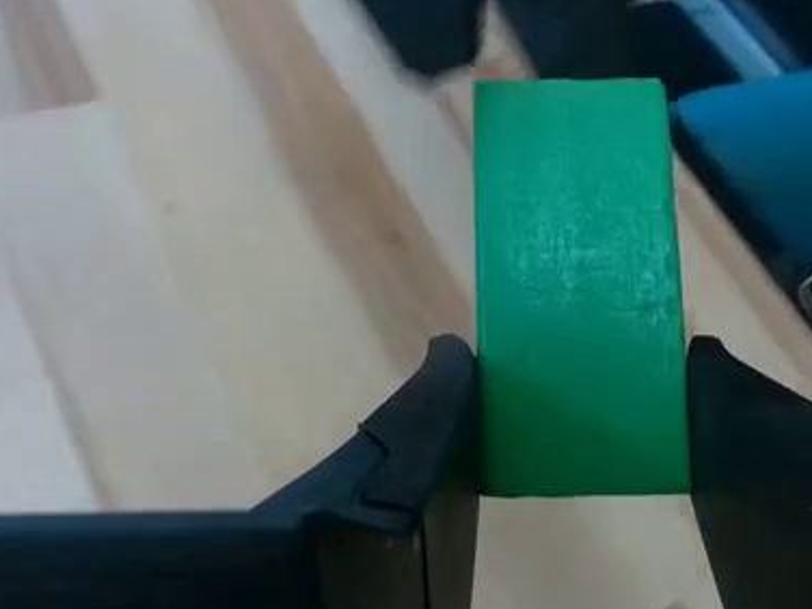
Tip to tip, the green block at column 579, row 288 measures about 6.0 centimetres.
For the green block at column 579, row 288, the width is 2.9 centimetres.
